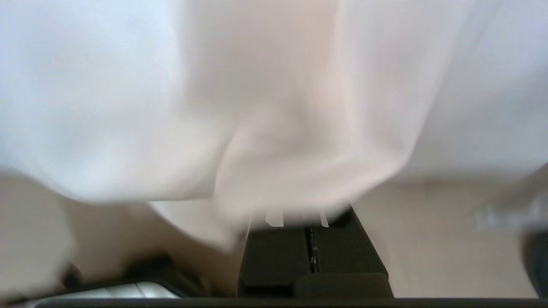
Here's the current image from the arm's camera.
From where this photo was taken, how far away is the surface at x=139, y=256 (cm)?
60.7 cm
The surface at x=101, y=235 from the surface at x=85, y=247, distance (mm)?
46 mm
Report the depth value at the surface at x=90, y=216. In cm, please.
61.4 cm
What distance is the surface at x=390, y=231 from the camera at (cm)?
60.6 cm
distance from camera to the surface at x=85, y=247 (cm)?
61.3 cm
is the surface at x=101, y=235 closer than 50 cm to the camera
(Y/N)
N
